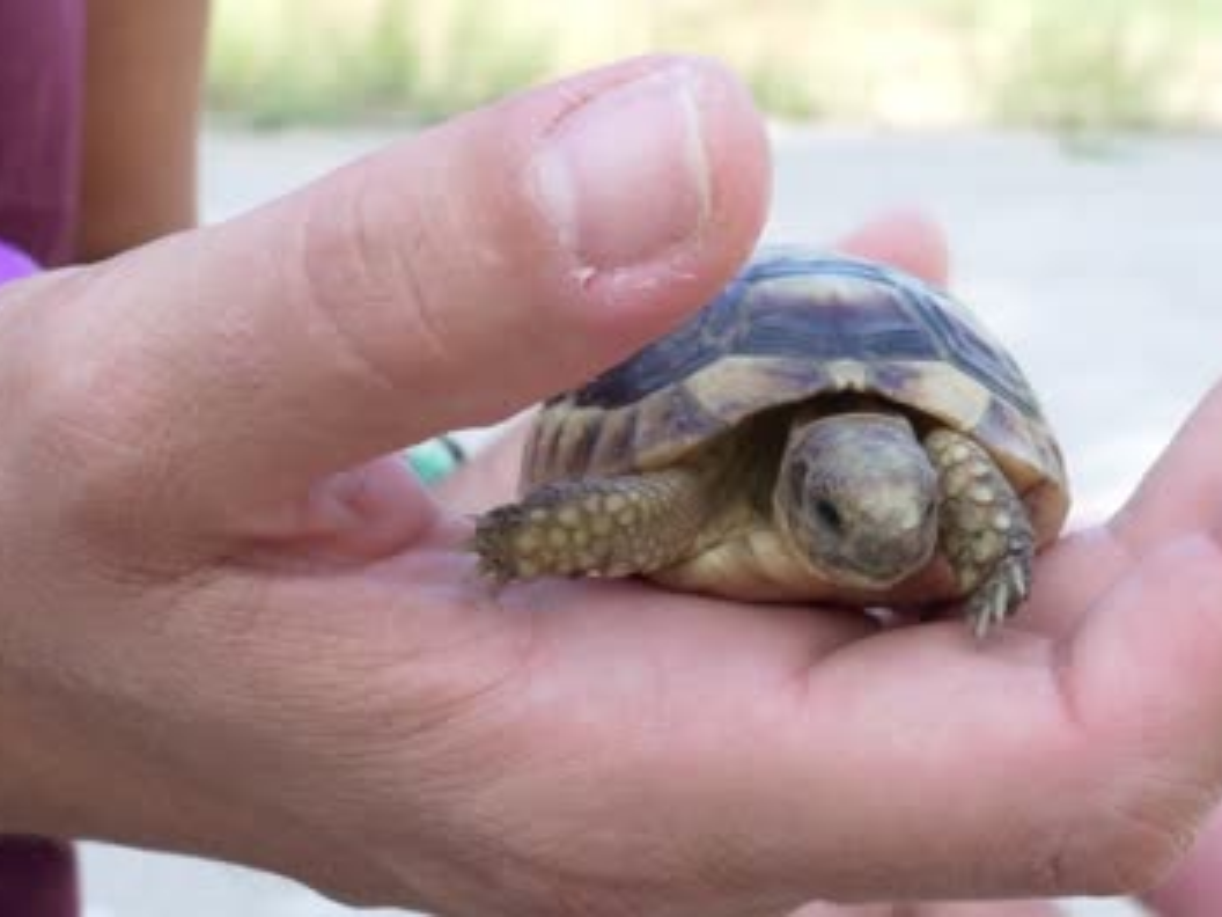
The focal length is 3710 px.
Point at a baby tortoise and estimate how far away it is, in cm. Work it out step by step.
Pixel: (800, 456)
Opposite edges: (480, 519), (1050, 435)
Size in pixels = sqrt((1050 - 480)**2 + (519 - 435)**2) = 576 px
Real size ~ 4.7 cm
Depth = focal length * real size / size in pixels = 3710 * 4.7 / 576 = 30.3 cm
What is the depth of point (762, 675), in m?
0.26
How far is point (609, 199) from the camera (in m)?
0.23
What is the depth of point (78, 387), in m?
0.26
